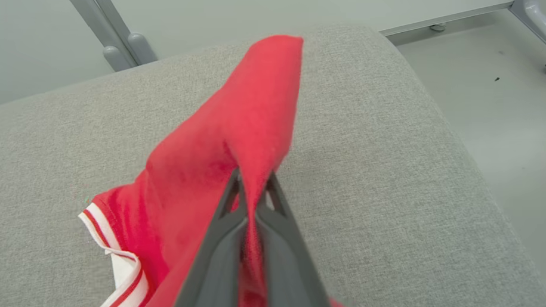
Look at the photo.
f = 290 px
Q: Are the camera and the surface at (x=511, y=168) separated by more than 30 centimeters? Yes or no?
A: Yes
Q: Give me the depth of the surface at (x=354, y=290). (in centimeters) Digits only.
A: 20.7
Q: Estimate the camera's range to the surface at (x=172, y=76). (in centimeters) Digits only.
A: 34.7
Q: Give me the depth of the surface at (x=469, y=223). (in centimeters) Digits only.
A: 22.5
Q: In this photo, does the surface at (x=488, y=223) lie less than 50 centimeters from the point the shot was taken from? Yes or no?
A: Yes
